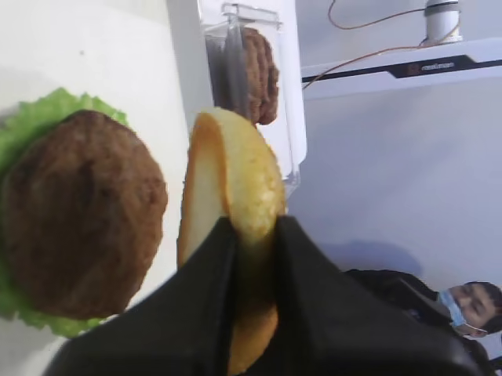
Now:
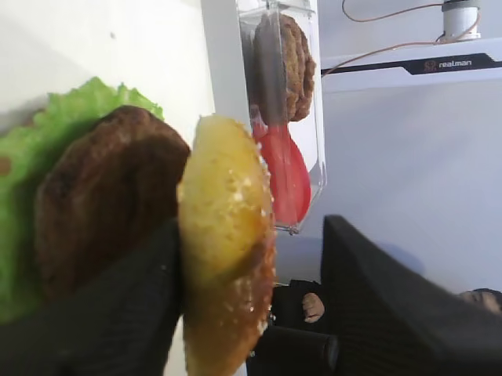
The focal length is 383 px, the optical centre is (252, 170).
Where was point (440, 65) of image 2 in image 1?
[423, 68]
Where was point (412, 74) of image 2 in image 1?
[396, 77]
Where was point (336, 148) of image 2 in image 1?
[331, 153]
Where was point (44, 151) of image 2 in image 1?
[11, 148]
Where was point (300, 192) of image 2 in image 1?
hidden
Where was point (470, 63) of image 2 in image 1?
[452, 64]
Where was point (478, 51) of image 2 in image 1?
[459, 53]
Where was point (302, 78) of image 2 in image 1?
[265, 84]
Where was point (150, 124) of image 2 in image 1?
[105, 125]
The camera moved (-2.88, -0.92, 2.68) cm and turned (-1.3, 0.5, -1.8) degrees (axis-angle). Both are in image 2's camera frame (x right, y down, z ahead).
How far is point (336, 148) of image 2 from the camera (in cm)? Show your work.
In image 1: (331, 153)
Lens distortion: small
Without the rotation = (331, 153) rotated by (1.3, -0.5, 1.8) degrees = (328, 147)
Parallax in x = 328 - 336 = -8 px, too small to triangulate
Depth by eye ≈ 170.5 cm
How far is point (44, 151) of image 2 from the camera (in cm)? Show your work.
In image 1: (11, 148)
Lens distortion: small
Without the rotation = (11, 148) rotated by (1.3, -0.5, 1.8) degrees = (7, 131)
Parallax in x = 7 - 44 = -37 px
Pixels from centre = 7 - 252 = -245 px
Depth = (focal length * move right - pixels from centre * move ahead) / parallax = (383 * (-2.88) - (-245) * 2.68) / (-37) = (-1103.04 - (-656.6)) / (-37) = -446.44 / (-37) = 12.1 cm
